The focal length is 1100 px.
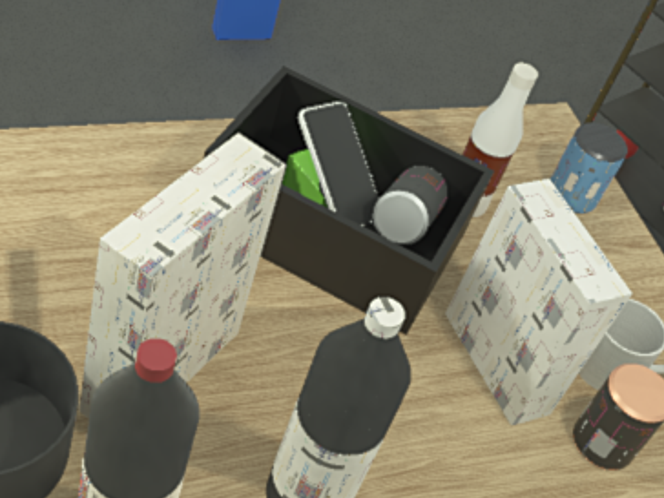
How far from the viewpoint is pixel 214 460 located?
3.759 feet

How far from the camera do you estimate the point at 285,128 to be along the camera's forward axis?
4.771 ft

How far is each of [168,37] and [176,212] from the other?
1.905 metres

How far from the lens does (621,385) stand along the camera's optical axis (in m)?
1.193

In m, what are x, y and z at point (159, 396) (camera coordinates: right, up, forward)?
(-0.133, -0.113, 0.851)

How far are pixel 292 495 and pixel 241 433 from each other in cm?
12.3

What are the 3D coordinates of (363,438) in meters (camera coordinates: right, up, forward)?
(0.028, -0.168, 0.986)

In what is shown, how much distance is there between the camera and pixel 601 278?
3.686 feet

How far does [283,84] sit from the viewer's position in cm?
140.7

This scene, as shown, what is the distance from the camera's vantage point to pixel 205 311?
3.637 feet

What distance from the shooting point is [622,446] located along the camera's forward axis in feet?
3.976

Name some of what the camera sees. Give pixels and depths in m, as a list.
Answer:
- box (183,265): 0.980 m
- can (588,166): 1.459 m
- bottle (134,466): 0.875 m

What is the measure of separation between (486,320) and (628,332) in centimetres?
20.6

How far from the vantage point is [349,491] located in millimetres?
1066
